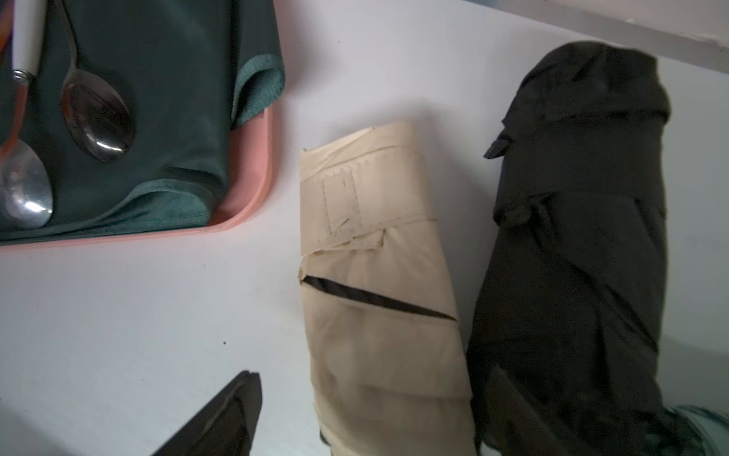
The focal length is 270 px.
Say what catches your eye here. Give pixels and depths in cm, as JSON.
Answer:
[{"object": "table", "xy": [152, 325], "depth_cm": 15.6}, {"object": "black umbrella", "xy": [576, 225], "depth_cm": 10.1}]

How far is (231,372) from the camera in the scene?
0.15 meters

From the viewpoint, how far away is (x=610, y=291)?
9.3cm

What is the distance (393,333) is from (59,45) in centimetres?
28.0

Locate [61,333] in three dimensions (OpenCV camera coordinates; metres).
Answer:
(-0.177, 0.057, 0.160)

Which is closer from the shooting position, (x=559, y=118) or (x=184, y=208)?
(x=559, y=118)

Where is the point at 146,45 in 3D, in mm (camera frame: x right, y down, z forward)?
(-140, -110, 177)

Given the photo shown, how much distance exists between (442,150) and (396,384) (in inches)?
4.69

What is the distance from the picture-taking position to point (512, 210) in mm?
116

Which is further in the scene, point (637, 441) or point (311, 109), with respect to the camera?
point (311, 109)

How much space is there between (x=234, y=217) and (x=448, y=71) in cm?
15.3

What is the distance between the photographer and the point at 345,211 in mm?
113

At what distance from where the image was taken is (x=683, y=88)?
154 mm

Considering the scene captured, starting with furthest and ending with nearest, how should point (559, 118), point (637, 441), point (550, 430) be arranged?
point (559, 118) > point (637, 441) > point (550, 430)

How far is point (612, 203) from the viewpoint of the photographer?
0.10 m

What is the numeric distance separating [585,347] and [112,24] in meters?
0.31

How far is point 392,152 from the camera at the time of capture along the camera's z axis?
0.12 meters

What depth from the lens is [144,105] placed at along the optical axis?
171 millimetres
